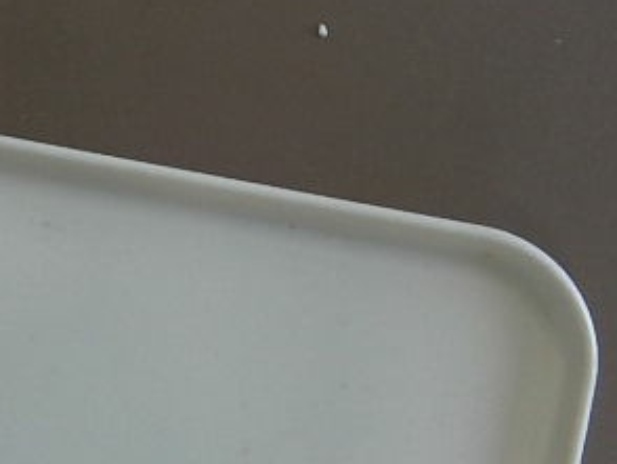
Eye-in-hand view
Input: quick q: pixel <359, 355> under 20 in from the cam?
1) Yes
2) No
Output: 1
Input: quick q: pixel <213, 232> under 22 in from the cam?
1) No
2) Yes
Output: 2
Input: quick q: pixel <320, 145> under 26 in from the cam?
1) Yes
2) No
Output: 1
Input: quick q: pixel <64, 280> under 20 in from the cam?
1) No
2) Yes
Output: 2
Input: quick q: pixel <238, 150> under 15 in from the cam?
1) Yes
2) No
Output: 1
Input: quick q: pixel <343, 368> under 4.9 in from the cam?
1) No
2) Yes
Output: 1
